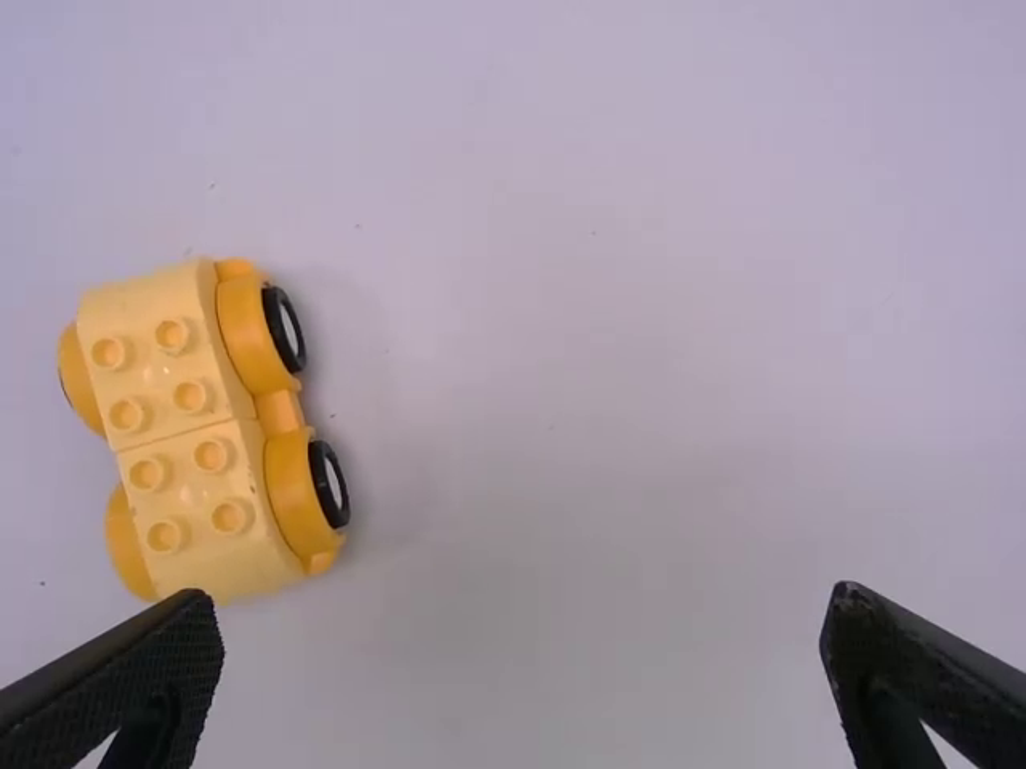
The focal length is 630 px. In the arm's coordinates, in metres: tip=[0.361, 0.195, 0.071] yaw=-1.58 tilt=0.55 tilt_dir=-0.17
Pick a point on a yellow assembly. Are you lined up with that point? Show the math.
Yellow assembly: at (180, 359)
Going straight down, the gripper lands at: (488, 531)
Gap right in the picture: about -0.079 m
Gap up in the picture: about 0.049 m
Picture right, in the arm's axes = (cos(yaw), sin(yaw)) = (cos(-1.58), sin(-1.58)) = (-0.009, -1.000)
Picture up, in the arm's axes = (-sin(yaw), cos(yaw)) = (1.000, -0.009)
Move = gap right * picture right + gap up * picture up = -0.079 * (-0.009, -1.000) + 0.049 * (1.000, -0.009) = (0.050, 0.079) m
Goal = tip + move = (0.361, 0.195) + (0.050, 0.079) = (0.411, 0.274) m
Distance to move = sqrt(0.050^2 + 0.079^2) = 0.093 m
Lined up (within 0.02 m)? 0.093 >= 0.02, so no
